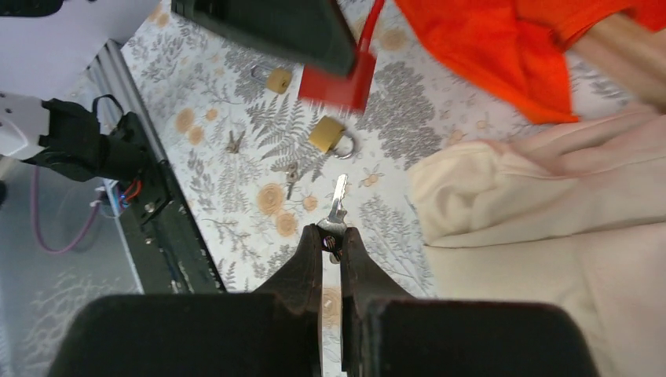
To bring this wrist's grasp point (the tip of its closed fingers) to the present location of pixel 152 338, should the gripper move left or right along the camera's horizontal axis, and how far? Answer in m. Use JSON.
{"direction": "left", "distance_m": 0.016}

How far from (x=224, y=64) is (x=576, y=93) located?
445 millimetres

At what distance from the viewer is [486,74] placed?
0.316m

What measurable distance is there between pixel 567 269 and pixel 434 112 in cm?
19.6

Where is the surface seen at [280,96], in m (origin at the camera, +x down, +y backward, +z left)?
(-0.127, -0.447, 0.073)

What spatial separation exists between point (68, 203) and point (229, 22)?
0.626 metres

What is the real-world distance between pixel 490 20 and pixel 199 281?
17.80 inches

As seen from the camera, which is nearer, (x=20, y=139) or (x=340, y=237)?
(x=340, y=237)

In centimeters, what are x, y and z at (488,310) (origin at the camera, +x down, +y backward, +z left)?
(1.2, -3.3, -1.5)

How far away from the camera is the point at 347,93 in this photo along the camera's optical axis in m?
0.161

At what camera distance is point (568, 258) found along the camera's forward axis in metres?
0.220

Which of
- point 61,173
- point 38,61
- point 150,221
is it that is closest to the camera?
point 61,173

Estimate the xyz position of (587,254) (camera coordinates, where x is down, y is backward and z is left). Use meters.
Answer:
(0.039, -0.214, -0.160)

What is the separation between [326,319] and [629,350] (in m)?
0.231

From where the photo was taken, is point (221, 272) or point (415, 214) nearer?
point (415, 214)

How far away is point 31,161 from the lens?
0.411m

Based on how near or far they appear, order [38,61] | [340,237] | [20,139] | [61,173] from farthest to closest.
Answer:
[38,61] → [61,173] → [20,139] → [340,237]

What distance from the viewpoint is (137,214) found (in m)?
0.515

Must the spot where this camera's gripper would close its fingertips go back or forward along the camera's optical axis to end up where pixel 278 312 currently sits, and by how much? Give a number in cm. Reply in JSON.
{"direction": "back", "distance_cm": 11.2}

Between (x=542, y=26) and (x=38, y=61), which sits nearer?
(x=542, y=26)

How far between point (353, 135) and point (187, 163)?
26.3 centimetres

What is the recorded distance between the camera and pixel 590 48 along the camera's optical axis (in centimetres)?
28.1

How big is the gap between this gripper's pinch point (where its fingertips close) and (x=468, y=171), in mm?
160

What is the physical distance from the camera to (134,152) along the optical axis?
51.2cm

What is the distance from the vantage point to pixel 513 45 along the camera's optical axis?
1.046ft

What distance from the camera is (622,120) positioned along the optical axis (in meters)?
0.253

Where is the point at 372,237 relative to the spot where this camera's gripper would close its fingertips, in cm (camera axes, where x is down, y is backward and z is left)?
(2.9, -20.9, -3.9)
